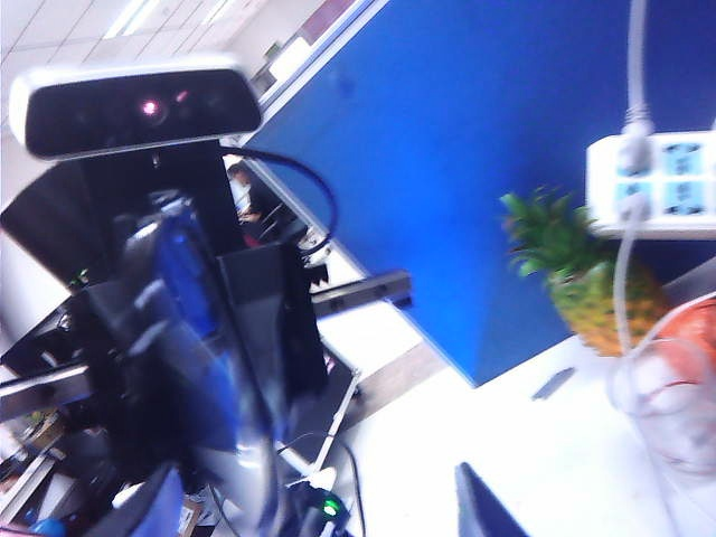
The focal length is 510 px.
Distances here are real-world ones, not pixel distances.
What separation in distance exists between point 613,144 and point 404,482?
169.3 centimetres

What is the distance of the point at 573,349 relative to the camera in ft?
2.056

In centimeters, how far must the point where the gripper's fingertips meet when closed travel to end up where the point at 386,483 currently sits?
205.3

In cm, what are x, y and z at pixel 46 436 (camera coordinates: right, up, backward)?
(-187.0, -99.9, -300.1)

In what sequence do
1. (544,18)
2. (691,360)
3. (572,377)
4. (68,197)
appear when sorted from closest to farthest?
(68,197)
(691,360)
(544,18)
(572,377)

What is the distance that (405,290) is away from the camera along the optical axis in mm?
221

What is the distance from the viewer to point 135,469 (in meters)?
0.165

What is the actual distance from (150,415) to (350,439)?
93.62 inches

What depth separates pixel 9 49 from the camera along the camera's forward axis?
3.869 meters

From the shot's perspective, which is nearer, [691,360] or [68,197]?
[68,197]

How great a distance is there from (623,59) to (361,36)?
249mm

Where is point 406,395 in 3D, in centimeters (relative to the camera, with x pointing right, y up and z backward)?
(19.3, -58.9, -233.2)

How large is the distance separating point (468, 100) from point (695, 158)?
0.216 m

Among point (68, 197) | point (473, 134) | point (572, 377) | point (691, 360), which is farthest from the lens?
point (572, 377)

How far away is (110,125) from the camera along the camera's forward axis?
156 mm

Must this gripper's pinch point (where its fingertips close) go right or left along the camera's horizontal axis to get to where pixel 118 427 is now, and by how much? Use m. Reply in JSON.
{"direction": "left", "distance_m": 0.070}

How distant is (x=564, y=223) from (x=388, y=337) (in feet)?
8.056

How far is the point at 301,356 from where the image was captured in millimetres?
186

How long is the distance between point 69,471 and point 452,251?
3.331 meters

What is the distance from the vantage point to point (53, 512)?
282.9 centimetres

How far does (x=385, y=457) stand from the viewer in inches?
83.00

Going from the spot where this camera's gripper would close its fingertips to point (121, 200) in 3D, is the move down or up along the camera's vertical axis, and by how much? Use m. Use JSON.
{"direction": "up", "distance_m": 0.060}

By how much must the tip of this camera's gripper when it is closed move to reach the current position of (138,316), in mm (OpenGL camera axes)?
(-58, 23, -56)

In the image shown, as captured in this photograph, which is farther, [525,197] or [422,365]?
[422,365]

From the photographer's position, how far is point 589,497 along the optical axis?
475 mm

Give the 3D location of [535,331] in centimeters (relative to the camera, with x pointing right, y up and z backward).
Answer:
(21.7, -8.2, -64.8)
